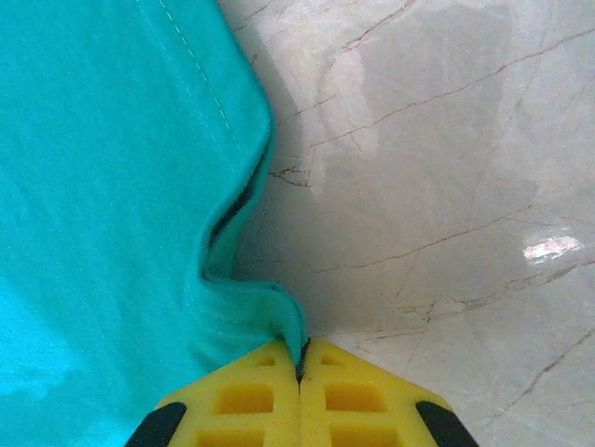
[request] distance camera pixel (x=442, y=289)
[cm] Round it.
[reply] 9
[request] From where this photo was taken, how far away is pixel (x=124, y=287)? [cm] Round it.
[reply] 12
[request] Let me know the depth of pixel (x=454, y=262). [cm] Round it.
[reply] 9
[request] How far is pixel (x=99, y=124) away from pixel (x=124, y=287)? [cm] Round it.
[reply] 5
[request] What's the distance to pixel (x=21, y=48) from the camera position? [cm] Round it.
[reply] 10
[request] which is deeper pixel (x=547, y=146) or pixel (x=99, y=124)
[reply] pixel (x=99, y=124)
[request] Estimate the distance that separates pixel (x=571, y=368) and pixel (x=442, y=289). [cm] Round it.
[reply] 4
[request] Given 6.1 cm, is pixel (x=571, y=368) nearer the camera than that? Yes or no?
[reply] No
